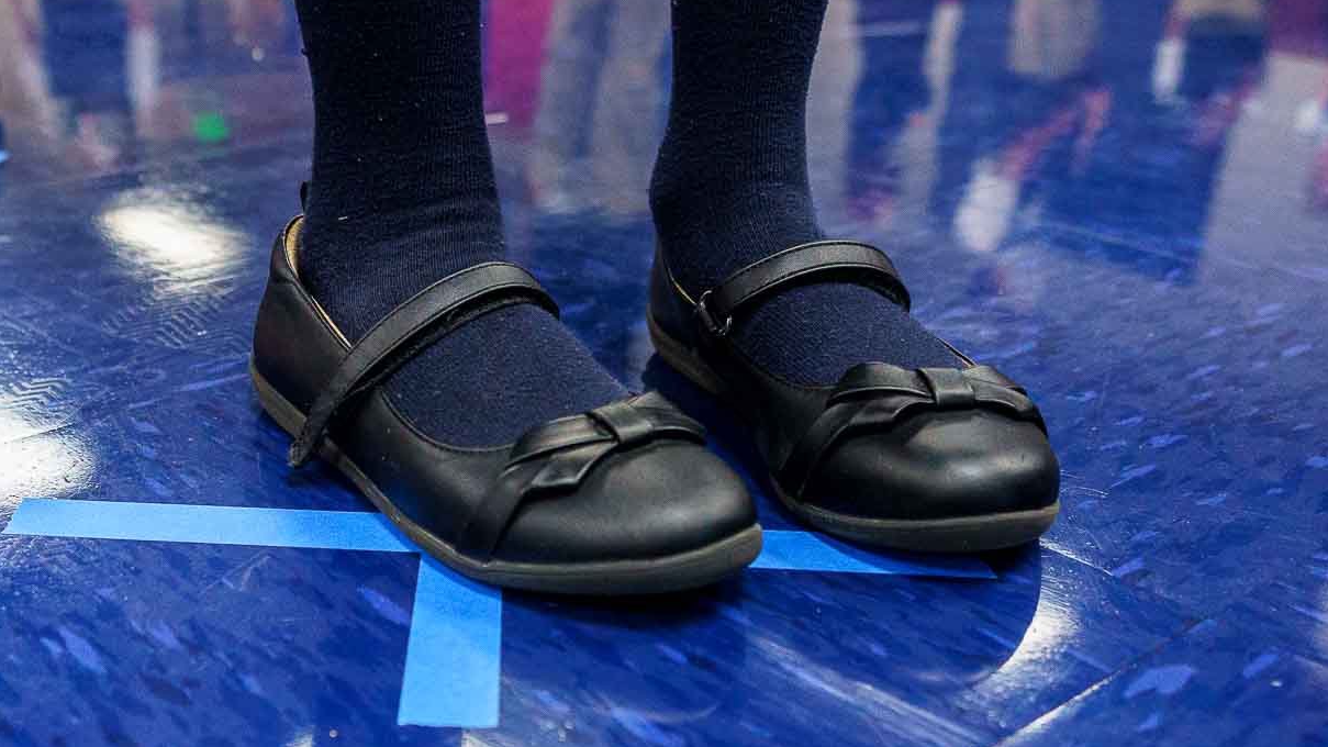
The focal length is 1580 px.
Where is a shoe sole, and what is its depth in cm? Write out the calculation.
Position in the image: (534, 573)
Endpoints: (265, 411), (736, 573)
Size in pixels = √((736 - 265)² + (573 - 411)²) = 498 px
True size ≈ 15.6 cm
Depth = focal length · true size / size in pixels = 1580 · 15.6 / 498 = 49.5 cm
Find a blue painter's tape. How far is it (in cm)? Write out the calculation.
Position in the image: (204, 527)
Endpoints: (12, 519), (414, 548)
Size in pixels = √((414 - 12)² + (548 - 519)²) = 403 px
True size ≈ 13.8 cm
Depth = focal length · true size / size in pixels = 1580 · 13.8 / 403 = 54.1 cm
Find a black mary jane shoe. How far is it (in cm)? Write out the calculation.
Position in the image: (520, 489)
Endpoints: (258, 334), (743, 566)
Size in pixels = √((743 - 258)² + (566 - 334)²) = 538 px
True size ≈ 17.3 cm
Depth = focal length · true size / size in pixels = 1580 · 17.3 / 538 = 50.8 cm
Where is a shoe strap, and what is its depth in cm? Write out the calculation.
Position in the image: (416, 336)
Endpoints: (288, 454), (520, 266)
Size in pixels = √((520 - 288)² + (454 - 266)²) = 299 px
True size ≈ 10.4 cm
Depth = focal length · true size / size in pixels = 1580 · 10.4 / 299 = 55.0 cm
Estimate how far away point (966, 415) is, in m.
0.530
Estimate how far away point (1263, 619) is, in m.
0.506
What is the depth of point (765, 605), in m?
0.508
